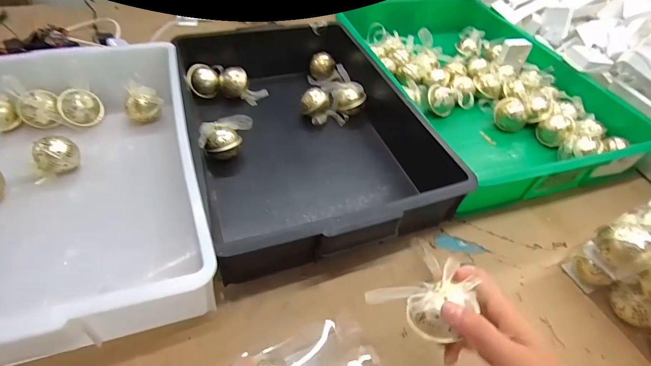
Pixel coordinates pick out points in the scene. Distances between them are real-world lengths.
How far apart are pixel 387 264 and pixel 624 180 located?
47.3 cm

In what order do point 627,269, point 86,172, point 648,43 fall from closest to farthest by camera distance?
point 627,269
point 86,172
point 648,43

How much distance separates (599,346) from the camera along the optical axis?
1.342 ft

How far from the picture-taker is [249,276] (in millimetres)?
420

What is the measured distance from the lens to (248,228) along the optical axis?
47.2 cm

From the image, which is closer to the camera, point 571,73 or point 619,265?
point 619,265

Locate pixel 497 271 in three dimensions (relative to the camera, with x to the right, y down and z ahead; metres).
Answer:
(0.235, 0.121, 0.471)

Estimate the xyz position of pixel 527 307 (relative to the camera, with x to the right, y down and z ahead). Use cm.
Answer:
(25.7, 15.9, 43.8)

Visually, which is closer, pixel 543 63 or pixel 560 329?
pixel 560 329

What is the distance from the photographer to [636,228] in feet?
1.287

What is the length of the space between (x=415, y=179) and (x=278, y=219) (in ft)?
0.766

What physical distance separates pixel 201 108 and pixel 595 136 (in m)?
0.730

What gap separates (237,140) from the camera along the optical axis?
1.839ft

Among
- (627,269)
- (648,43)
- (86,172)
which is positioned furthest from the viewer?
(648,43)

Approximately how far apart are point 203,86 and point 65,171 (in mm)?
272

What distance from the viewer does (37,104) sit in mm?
564

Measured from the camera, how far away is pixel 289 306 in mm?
421

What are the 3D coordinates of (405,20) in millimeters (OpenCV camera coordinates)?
(201, -411, 873)

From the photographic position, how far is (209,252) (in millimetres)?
340

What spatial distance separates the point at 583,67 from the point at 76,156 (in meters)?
0.910

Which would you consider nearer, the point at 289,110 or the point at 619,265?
the point at 619,265

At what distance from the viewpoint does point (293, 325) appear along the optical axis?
0.402 meters

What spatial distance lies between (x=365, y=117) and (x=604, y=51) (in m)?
0.513
